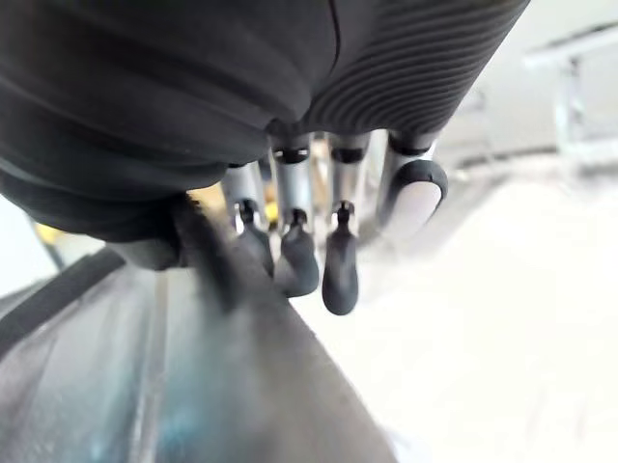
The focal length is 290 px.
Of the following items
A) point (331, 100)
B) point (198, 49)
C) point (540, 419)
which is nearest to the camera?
point (198, 49)

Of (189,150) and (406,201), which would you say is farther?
(406,201)

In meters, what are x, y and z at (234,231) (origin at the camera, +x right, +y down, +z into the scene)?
(-0.021, -0.004, 0.092)

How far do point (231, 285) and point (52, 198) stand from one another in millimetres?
48

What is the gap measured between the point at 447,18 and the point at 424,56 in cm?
1.1

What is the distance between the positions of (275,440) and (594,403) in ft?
2.678

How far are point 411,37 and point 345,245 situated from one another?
0.090 m

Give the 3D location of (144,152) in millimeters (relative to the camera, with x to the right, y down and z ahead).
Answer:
(-33, -19, 62)

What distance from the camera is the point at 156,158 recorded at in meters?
0.064

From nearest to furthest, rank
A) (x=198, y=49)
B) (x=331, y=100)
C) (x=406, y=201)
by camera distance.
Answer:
(x=198, y=49) → (x=331, y=100) → (x=406, y=201)

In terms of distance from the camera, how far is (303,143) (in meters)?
0.117

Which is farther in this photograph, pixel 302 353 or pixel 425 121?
pixel 425 121

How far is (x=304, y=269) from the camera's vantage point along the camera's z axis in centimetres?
12.0

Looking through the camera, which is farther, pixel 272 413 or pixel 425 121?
pixel 425 121

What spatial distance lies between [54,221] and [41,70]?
0.048 m

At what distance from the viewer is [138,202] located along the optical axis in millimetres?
77

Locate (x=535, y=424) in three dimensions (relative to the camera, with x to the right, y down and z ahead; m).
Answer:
(0.452, 0.350, 0.554)

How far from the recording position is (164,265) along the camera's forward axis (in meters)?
0.094

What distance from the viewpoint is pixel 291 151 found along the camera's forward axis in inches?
4.63

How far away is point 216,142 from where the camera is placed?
6.7 cm

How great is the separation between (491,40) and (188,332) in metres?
0.104

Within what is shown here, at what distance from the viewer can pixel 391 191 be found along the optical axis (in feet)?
0.421

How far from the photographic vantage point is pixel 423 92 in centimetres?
7.6
